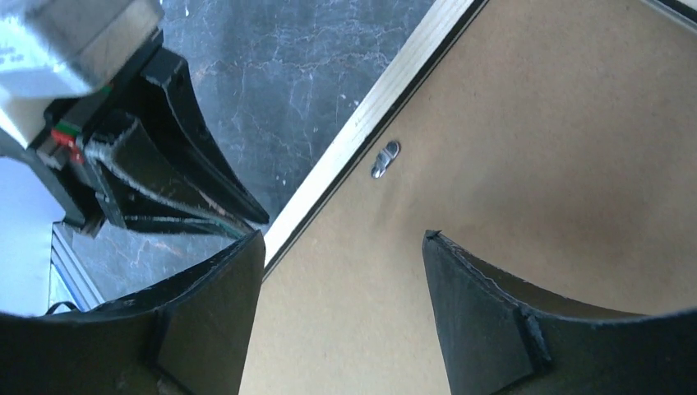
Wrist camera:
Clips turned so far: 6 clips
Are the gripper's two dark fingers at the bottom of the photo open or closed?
The gripper is open, with a clear gap between its fingers.

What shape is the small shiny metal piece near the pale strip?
It is a small elongated shape with rounded ends.

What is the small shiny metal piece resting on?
the flat brown board

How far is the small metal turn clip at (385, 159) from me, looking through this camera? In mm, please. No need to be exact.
182 millimetres

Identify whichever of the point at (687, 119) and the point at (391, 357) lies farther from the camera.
the point at (391, 357)

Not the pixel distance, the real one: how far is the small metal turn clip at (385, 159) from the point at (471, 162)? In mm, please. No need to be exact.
43 millimetres

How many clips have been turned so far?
6 clips

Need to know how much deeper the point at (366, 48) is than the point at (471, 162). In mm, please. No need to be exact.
40 millimetres

